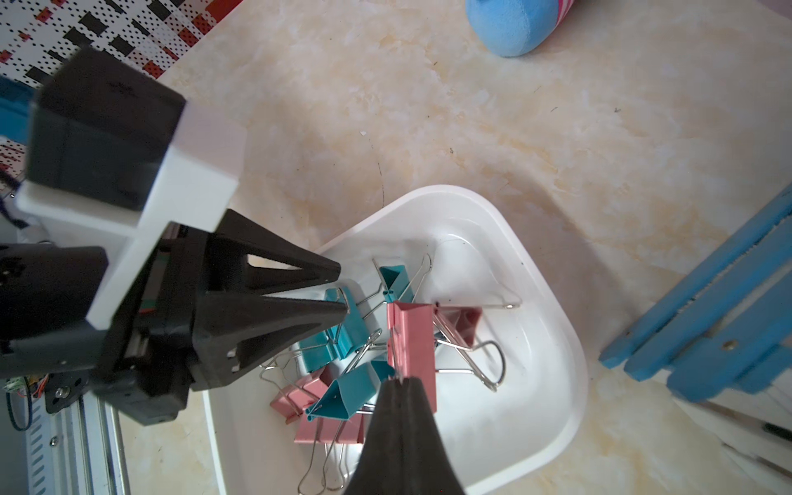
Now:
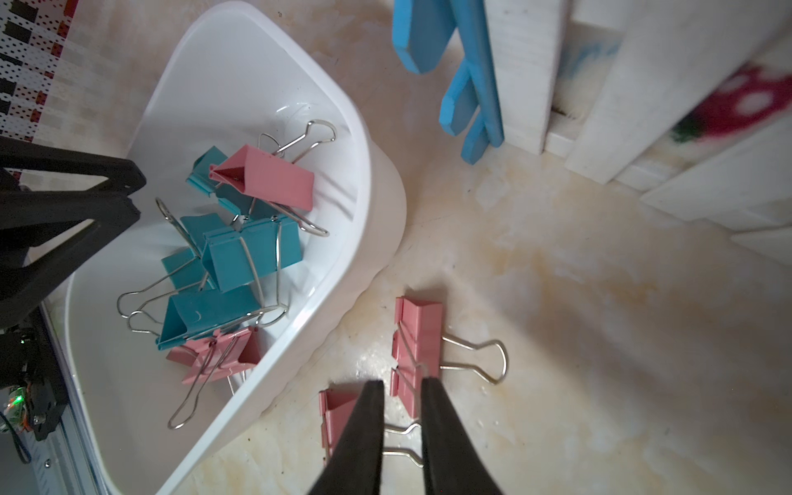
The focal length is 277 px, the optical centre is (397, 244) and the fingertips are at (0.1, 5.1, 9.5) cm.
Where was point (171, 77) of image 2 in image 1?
[382, 217]
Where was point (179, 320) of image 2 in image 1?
[341, 405]
